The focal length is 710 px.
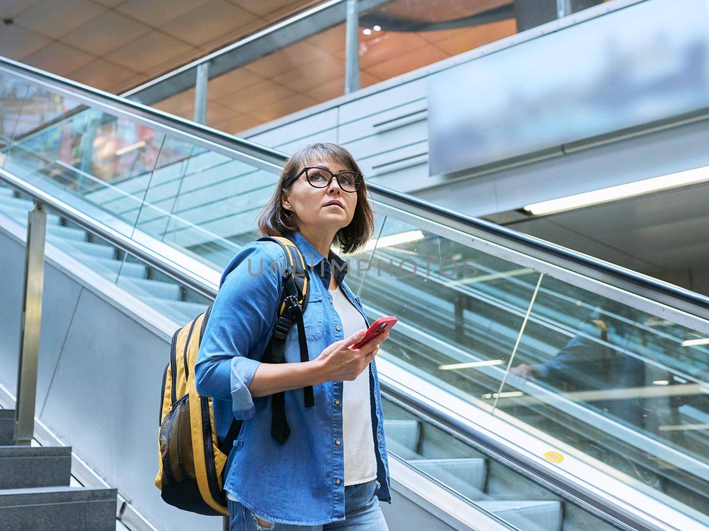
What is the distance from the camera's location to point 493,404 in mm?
3114

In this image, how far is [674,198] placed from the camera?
5934mm

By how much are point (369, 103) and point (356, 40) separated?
1.10m

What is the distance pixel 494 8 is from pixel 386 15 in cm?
130

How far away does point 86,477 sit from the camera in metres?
3.09

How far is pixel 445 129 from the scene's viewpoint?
22.3ft

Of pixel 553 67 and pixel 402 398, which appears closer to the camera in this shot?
pixel 402 398

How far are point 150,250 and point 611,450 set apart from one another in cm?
238

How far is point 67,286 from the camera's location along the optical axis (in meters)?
3.68

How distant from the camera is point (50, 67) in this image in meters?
13.0

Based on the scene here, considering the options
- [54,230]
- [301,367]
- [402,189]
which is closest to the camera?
[301,367]

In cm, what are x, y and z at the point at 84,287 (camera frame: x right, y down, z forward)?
(-135, 11, 357)

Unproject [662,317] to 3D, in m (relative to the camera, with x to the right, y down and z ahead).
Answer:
(1.18, 0.20, 2.73)

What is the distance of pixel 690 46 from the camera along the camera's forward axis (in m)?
5.42

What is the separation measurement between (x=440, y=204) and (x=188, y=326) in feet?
18.4

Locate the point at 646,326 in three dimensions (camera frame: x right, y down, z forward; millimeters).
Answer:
(1177, 247, 2865)

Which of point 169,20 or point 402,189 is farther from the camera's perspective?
point 169,20

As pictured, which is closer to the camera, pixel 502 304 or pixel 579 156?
pixel 502 304

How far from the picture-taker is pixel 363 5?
8.34m

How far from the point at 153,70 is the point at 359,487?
1282 centimetres

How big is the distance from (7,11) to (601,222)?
963 cm

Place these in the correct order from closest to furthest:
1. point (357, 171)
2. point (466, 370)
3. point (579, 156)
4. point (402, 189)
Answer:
point (357, 171)
point (466, 370)
point (579, 156)
point (402, 189)

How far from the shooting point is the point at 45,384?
140 inches
